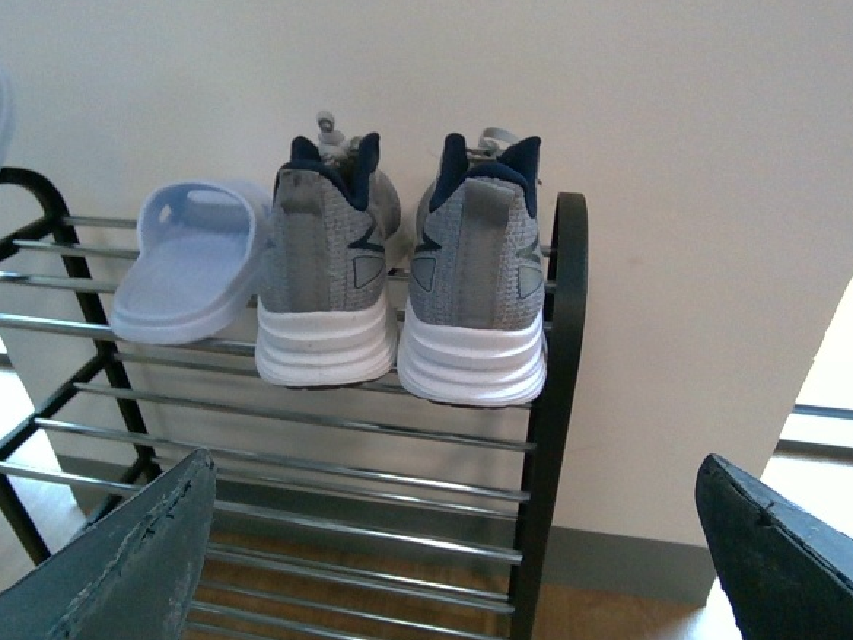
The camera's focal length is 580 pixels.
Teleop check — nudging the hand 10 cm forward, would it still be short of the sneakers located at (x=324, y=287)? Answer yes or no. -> Yes
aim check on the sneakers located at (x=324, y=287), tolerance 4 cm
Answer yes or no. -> No
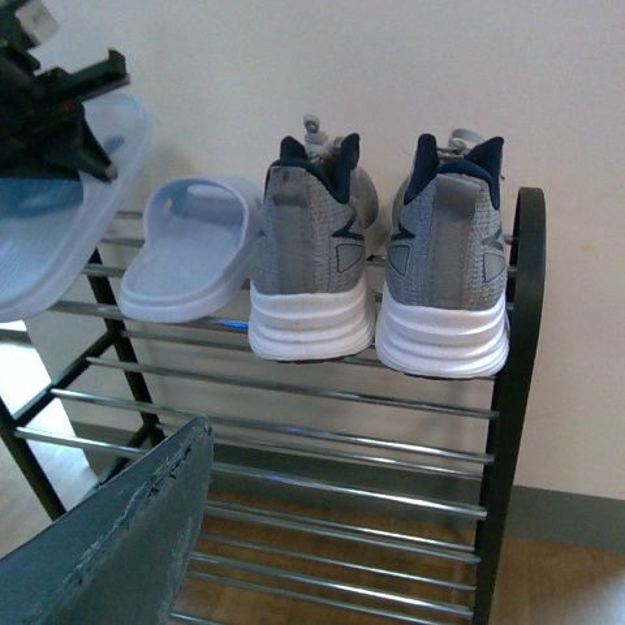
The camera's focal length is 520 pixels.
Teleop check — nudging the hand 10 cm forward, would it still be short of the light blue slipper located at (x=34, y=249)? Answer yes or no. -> Yes
